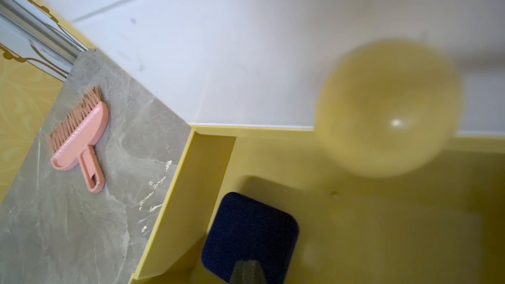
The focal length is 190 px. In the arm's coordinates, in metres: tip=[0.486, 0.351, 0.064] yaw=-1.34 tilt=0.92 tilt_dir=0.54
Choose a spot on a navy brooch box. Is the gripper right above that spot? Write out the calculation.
Navy brooch box: pixel (249, 227)
Where the gripper would land: (260, 266)
Gap right in the picture ≈ -0.007 m
Gap up in the picture ≈ 0.021 m
Picture right, in the arm's axes = (cos(yaw), sin(yaw)) = (cos(-1.34), sin(-1.34)) = (0.229, -0.973)
Picture up, in the arm's axes = (-sin(yaw), cos(yaw)) = (0.973, 0.229)
Move = gap right · picture right + gap up · picture up = -0.007 · (0.229, -0.973) + 0.021 · (0.973, 0.229) = (0.019, 0.012) m
Goal = tip + move = (0.486, 0.351) + (0.019, 0.012) = (0.505, 0.363) m
Length of the move = √(0.019² + 0.012²) = 0.022 m
Lined up (within 0.02 m)? 0.022 ≥ 0.02, so no
